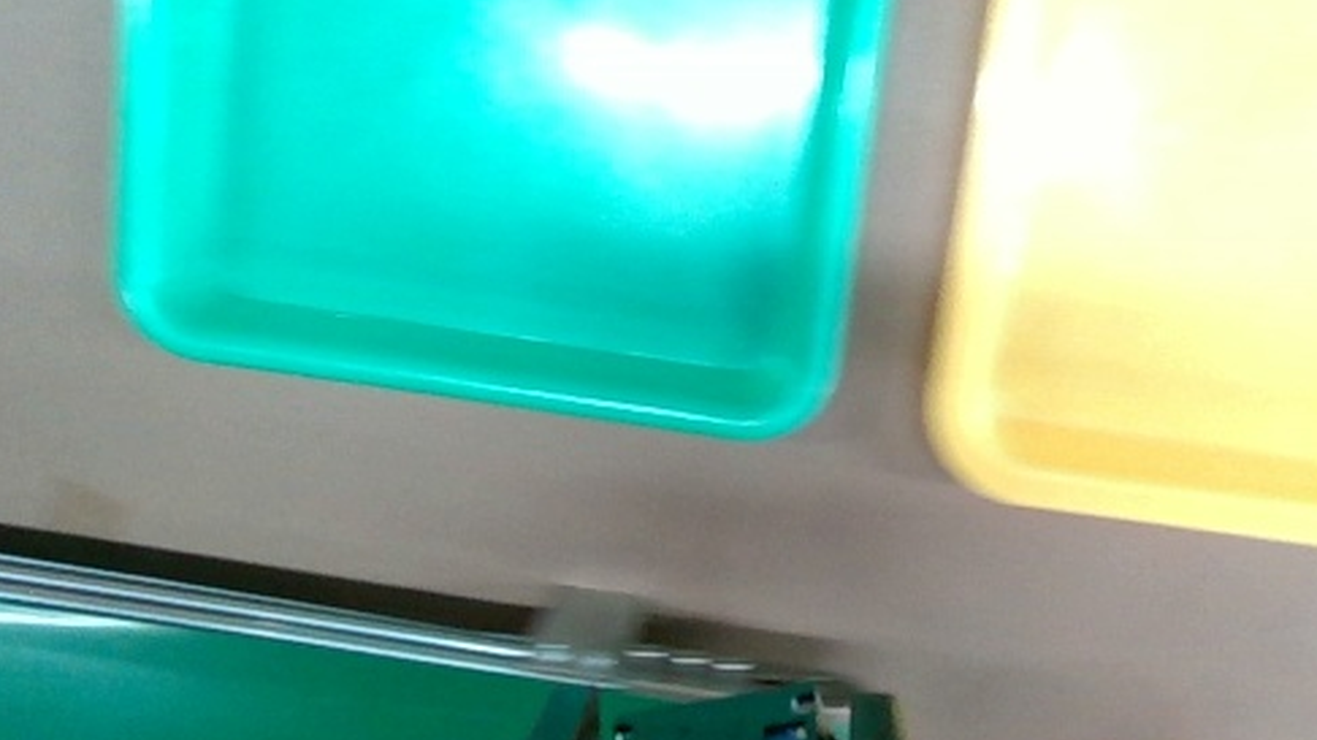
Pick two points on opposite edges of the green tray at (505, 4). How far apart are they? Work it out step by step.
True size ≈ 25.3 cm
Edges: (122, 57), (875, 78)
Apparent size = sqrt((875 - 122)^2 + (78 - 57)^2) = 753 px
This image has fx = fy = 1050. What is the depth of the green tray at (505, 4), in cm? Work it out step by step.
Distance from the camera = focal length * true size / apparent size = 1050 * 25.3 / 753 = 35.3 cm
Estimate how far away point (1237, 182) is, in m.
0.376
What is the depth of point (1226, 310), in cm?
38.5
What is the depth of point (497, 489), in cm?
40.2
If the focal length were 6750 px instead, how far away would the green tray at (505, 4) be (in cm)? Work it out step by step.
Distance from the camera = focal length * true size / apparent size = 6750 * 25.3 / 753 = 226.8 cm
